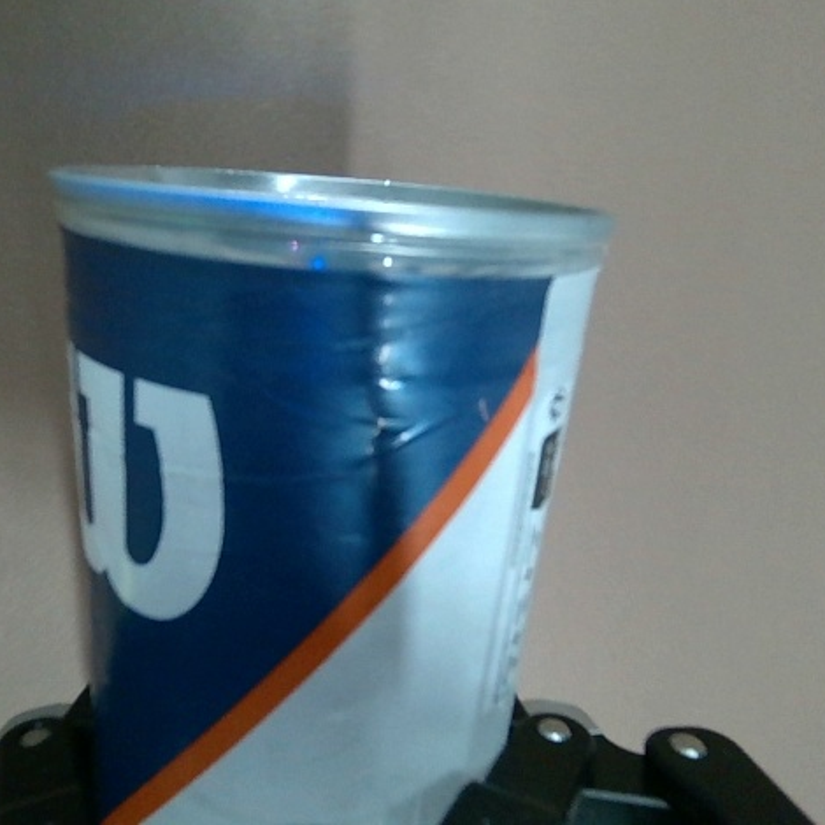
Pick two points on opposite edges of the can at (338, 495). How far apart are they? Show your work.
Physical span ≈ 7.7 cm
Edge pixels: (81, 495), (550, 495)
Apparent span = 550 − 81 = 469 px
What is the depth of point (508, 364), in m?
0.09
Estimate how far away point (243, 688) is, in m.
0.09
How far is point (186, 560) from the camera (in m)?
0.09
